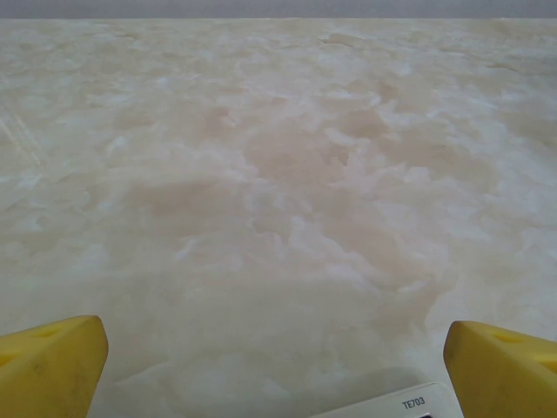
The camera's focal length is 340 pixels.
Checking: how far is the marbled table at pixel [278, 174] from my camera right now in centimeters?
About 22.2 cm from the camera.
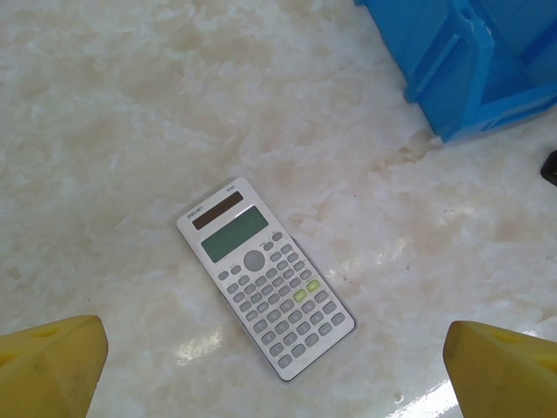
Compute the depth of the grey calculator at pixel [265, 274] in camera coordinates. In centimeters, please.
About 29.7 cm.
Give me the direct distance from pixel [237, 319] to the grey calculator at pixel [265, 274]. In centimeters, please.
About 4.8 cm, straight-line.
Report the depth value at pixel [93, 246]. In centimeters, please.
Maybe 31.8 cm.
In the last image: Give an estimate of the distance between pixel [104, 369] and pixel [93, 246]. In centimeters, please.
About 10.9 cm, straight-line.
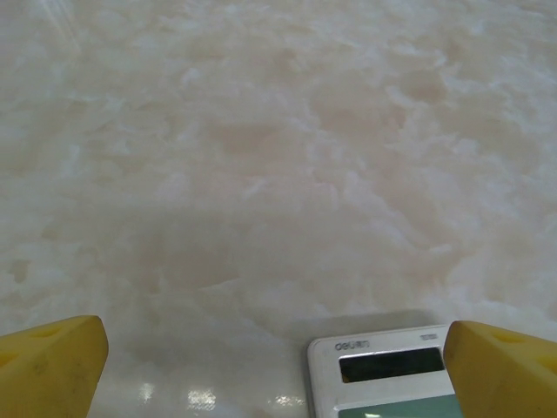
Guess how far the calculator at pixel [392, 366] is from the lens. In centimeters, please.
The calculator at pixel [392, 366] sits about 16.0 cm away.
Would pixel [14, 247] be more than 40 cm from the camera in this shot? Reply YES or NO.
NO
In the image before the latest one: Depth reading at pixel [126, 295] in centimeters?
Close to 30.6 cm.
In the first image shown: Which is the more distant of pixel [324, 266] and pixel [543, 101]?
Farther: pixel [543, 101]
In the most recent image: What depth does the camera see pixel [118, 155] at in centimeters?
Roughly 21.7 cm.
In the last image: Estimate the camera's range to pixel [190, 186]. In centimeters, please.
Depth: 21.1 cm.
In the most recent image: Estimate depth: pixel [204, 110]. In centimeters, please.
23.9 cm or so.
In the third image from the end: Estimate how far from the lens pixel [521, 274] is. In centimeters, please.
I'd say 17.8 cm.
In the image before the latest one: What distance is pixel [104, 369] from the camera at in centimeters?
It's 29.0 cm away.
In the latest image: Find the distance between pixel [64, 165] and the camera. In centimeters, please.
Around 21.1 cm.
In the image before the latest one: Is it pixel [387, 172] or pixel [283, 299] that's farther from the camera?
Pixel [387, 172] sits farther back.
